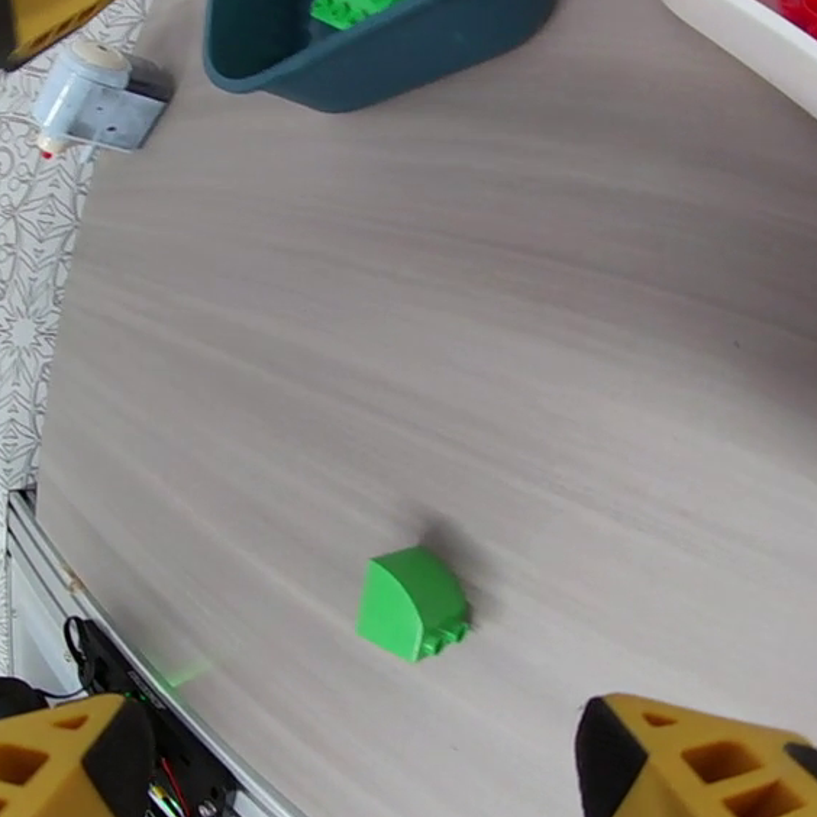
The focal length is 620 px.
Q: What does the green sloped plastic brick seen at (412, 612) measure across? I need it in centimetres. Format: JSON
A: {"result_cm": 4.1}
Q: Camera distance of the green sloped plastic brick seen at (412, 612)? I need it in centimetres. Format: JSON
A: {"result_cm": 20.8}
